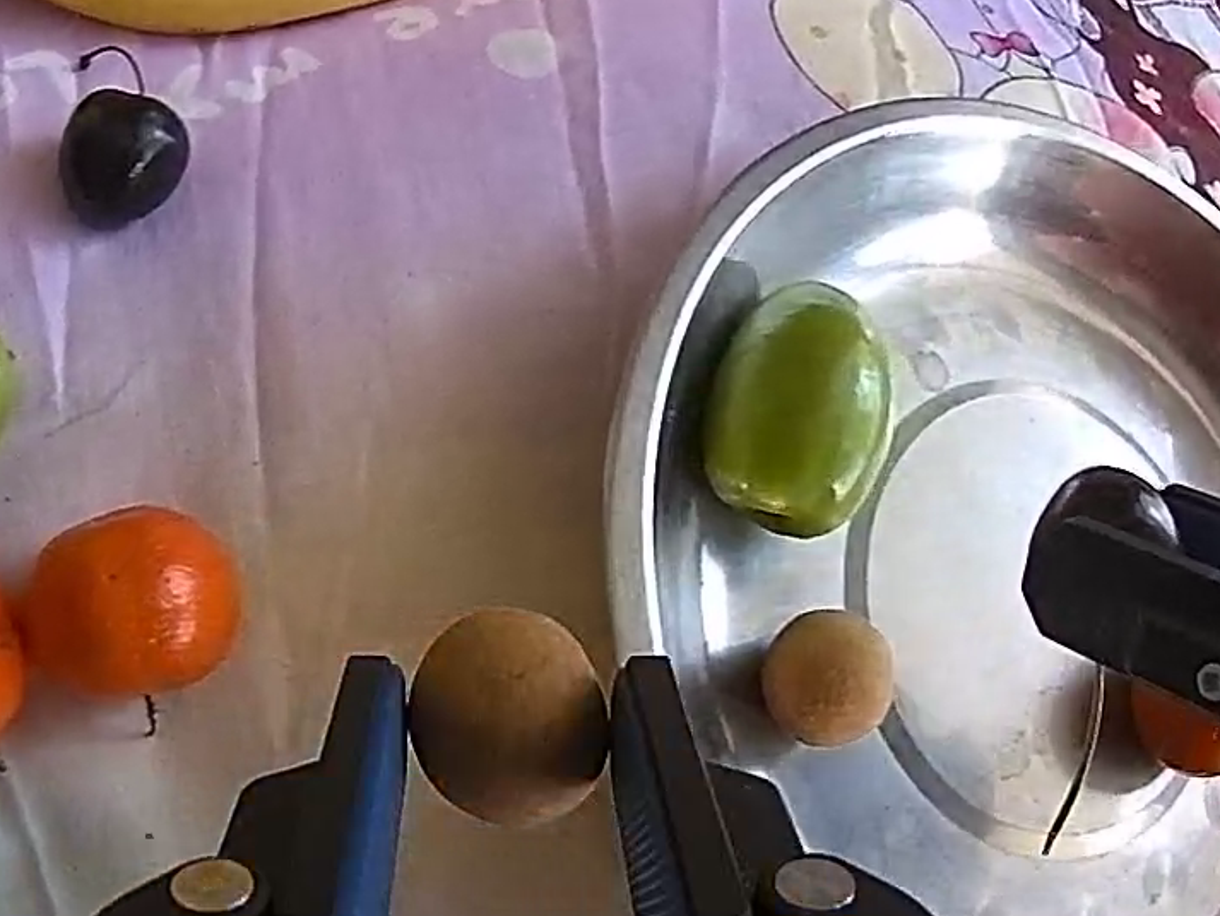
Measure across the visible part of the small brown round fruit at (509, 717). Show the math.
Physical size ≈ 2.6 cm
Endpoints: (509, 608), (509, 824)
Size in the image = 824 − 608 = 216 px
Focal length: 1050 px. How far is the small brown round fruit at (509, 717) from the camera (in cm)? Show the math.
Distance from the camera = focal length × physical size ÷ size in the image = 1050 × 2.6 ÷ 216 = 12.6 cm
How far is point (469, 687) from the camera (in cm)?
11.9
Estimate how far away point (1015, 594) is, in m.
0.217
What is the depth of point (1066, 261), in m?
0.249
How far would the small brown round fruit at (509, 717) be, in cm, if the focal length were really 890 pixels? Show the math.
Distance from the camera = focal length × physical size ÷ size in the image = 890 × 2.6 ÷ 216 = 10.7 cm
